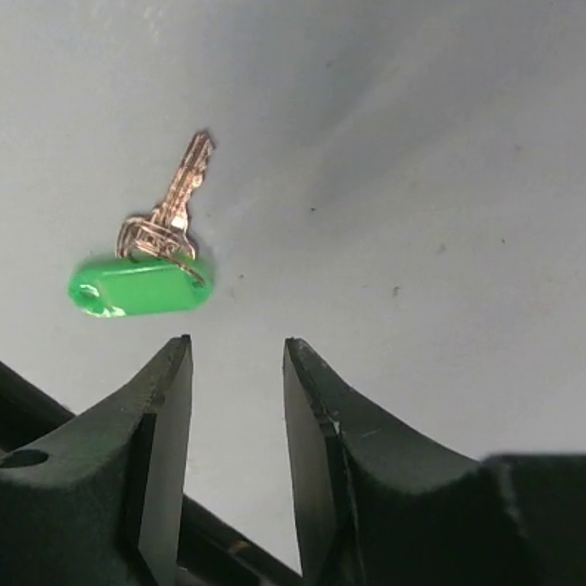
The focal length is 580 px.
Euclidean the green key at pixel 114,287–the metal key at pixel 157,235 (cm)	2.5
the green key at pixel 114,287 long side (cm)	4.9
